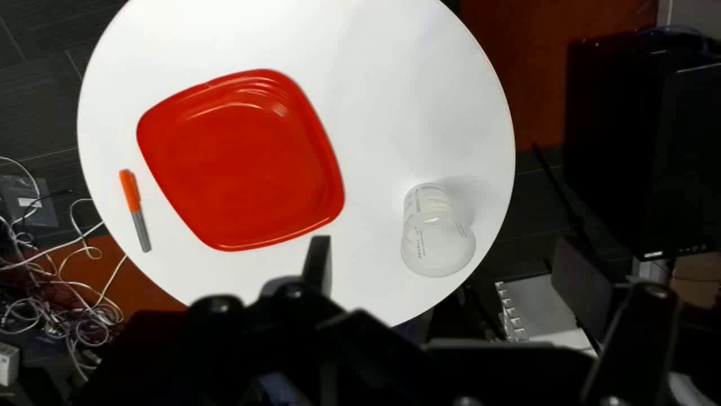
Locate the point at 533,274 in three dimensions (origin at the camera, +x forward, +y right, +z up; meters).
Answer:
(1.671, 0.680, -0.286)

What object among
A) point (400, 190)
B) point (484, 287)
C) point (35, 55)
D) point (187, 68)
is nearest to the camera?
point (187, 68)

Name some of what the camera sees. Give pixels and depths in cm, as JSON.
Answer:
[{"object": "round white table", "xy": [394, 101], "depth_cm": 54.4}, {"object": "orange-and-grey pen", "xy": [136, 209], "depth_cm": 62.0}]

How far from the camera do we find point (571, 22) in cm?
121.5

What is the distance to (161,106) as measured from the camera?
21.19 inches

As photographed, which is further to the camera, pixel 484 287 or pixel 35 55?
pixel 484 287

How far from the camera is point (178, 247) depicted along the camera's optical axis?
0.660m

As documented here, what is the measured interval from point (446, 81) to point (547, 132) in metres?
0.991

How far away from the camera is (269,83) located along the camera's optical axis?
0.523m

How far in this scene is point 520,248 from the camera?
1610 millimetres

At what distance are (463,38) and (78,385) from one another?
223.1cm

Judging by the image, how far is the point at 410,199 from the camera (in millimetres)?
592

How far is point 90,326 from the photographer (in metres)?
1.705

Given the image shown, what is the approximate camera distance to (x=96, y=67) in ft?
1.721

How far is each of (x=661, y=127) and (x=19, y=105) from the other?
1730mm

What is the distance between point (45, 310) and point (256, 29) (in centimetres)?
173.2

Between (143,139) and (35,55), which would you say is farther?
(35,55)

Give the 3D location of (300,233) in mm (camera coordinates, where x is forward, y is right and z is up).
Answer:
(645, -100, -47)
